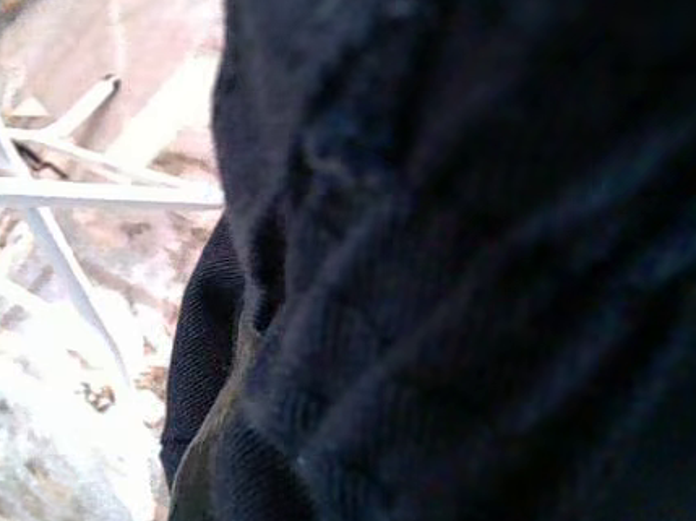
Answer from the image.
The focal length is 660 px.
[request] camera to the point at column 403, row 133 distance pls
[reply] 67 millimeters
[request] what depth is the point at column 531, row 249 at
[reply] 67 millimeters
[request] What's the range from the camera to the point at column 487, row 273?
[reply] 67 millimeters
[request] Measure the point at column 403, row 133 to the point at column 98, row 112, straight line.
[reply] 1252 millimeters
[request] Does the point at column 472, row 252 sit beyond the 100 millimeters mark from the camera?
[reply] no
[request] If I'm looking through this camera, how far away is the point at column 98, row 112?
[reply] 1196 millimeters
[request] Using depth, how far is the point at column 472, row 252 from the point at column 409, row 254?
[reply] 6 millimeters
[request] Please tell me the depth of the point at column 72, row 452 as seen from the camera.
[reply] 914 millimeters
